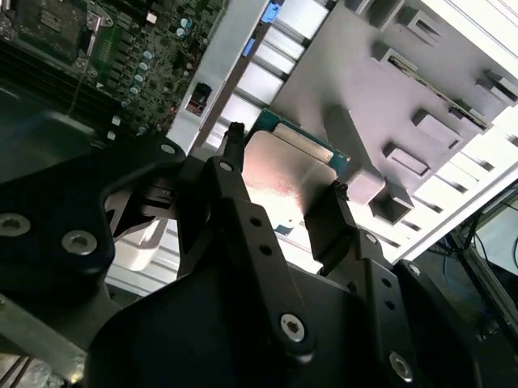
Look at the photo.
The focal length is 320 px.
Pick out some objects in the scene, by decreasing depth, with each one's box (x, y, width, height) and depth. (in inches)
1. metal aluminum frame: [109, 0, 409, 294]; 12.8 in
2. green computer motherboard: [0, 0, 227, 134]; 12.7 in

